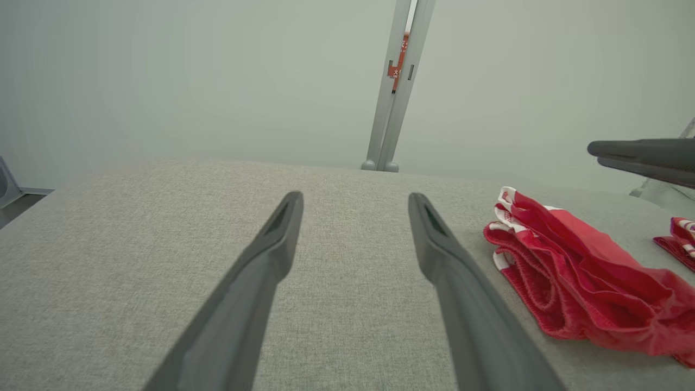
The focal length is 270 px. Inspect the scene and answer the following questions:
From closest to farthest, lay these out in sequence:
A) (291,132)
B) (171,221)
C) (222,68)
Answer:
1. (171,221)
2. (222,68)
3. (291,132)

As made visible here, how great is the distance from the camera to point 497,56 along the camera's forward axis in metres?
0.63

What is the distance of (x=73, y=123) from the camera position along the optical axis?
2.048 ft

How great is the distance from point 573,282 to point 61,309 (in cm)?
38.9

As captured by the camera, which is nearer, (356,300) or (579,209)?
(356,300)

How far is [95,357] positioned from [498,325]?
241mm

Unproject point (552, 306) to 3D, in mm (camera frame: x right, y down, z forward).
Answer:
(168, 100, 214)

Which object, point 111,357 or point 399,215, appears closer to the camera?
point 111,357

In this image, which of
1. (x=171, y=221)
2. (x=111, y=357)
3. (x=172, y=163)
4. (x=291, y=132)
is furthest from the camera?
(x=291, y=132)

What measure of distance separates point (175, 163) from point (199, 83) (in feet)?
1.04

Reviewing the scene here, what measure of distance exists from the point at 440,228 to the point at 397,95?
63.5 centimetres

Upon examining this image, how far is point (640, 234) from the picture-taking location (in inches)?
15.12

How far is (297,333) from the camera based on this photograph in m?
0.20

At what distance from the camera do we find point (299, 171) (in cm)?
40.4

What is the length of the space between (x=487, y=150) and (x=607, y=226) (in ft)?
1.38

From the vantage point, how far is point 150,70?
1.911 feet

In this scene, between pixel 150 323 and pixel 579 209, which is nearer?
pixel 150 323

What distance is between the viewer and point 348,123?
694 mm

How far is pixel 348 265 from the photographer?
0.25 metres

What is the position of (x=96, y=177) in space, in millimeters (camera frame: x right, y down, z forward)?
(-333, -10, 336)

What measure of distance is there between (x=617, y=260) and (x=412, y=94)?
0.56m

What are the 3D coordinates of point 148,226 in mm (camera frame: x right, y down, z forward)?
(-206, 42, 266)

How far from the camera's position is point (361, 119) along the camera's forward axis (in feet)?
2.27
